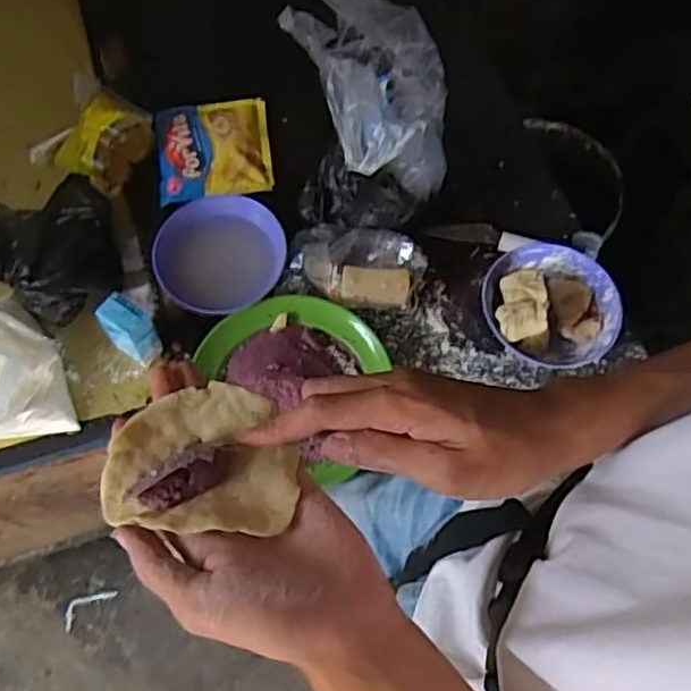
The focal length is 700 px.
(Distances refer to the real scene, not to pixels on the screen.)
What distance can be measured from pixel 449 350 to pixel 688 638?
53.9 centimetres

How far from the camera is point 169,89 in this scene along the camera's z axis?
1241 millimetres

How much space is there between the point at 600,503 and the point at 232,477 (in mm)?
195

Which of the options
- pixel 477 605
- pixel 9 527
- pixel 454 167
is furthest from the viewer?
pixel 9 527

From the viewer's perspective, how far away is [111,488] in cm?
36.4

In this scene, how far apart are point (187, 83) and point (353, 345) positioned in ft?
2.43

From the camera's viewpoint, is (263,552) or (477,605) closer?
(263,552)

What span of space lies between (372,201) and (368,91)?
0.19m

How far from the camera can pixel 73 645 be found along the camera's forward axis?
4.494 feet

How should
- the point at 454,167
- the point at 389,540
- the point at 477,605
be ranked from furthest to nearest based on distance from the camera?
the point at 454,167 > the point at 389,540 > the point at 477,605

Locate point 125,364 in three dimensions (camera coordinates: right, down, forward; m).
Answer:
(-0.249, 0.022, 0.769)

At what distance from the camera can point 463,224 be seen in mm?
841

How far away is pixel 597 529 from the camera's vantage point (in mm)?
363

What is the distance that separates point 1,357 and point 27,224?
17.0cm

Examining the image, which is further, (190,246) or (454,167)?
(454,167)

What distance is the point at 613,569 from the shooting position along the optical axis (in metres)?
0.34

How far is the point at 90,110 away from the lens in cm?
82.6

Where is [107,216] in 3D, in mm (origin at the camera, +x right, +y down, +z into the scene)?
(-283, -153, 808)

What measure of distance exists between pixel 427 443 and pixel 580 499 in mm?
100

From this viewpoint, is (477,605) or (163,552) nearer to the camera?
(163,552)

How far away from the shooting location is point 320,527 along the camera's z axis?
34.3 cm

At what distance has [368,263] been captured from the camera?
0.80 m

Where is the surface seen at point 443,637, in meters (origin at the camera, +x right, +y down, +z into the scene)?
(0.061, 0.183, 0.440)
